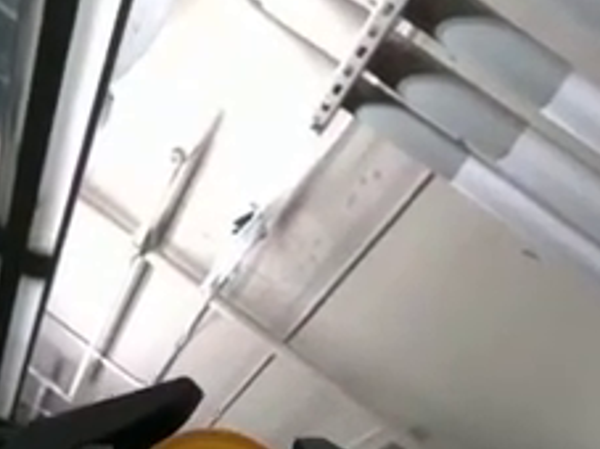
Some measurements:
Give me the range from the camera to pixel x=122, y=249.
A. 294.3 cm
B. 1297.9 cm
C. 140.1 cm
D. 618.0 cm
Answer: A
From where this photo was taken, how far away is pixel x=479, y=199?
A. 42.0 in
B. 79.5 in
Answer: B
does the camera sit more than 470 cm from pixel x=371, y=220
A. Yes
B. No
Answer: B
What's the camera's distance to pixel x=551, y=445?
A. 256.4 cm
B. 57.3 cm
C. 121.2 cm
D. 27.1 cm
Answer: A
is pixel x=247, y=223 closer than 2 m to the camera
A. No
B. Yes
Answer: A
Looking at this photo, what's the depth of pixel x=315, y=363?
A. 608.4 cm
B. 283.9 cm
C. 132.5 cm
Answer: B
